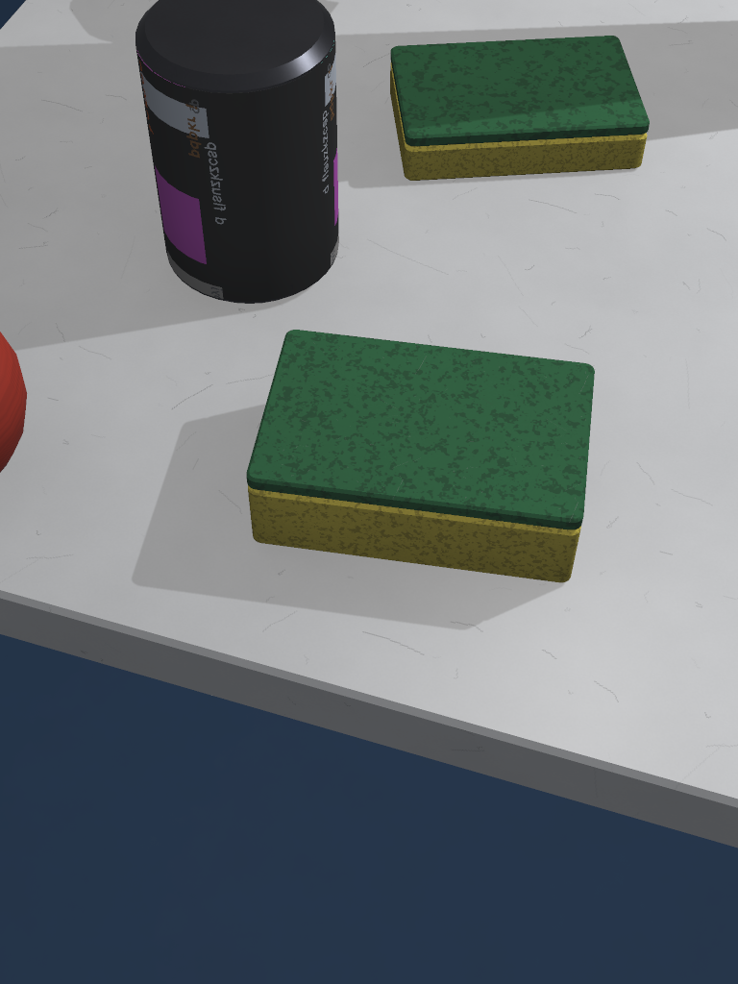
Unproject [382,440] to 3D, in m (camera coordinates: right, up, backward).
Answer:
(0.005, 0.018, -0.462)

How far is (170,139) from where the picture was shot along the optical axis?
50.1 cm

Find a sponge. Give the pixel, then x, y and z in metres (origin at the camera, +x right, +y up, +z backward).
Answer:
(516, 108), at (0.066, 0.173, -0.602)

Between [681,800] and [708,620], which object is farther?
[708,620]

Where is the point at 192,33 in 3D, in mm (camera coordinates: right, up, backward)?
(-64, 168, -489)

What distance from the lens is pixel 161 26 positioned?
1.612 feet

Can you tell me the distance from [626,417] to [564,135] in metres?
0.151

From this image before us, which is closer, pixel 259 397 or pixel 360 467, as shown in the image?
pixel 360 467

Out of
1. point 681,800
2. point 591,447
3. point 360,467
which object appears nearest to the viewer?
point 681,800

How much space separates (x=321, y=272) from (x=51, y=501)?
152 mm

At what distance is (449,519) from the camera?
0.450m

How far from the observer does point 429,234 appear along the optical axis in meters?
0.586

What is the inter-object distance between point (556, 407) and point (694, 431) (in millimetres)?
73

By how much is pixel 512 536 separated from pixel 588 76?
0.270 m

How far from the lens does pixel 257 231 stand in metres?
0.523

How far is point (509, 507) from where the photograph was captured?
44.4 cm

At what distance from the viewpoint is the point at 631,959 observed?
51.15 inches

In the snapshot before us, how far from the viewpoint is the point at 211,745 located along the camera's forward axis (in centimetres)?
144.2
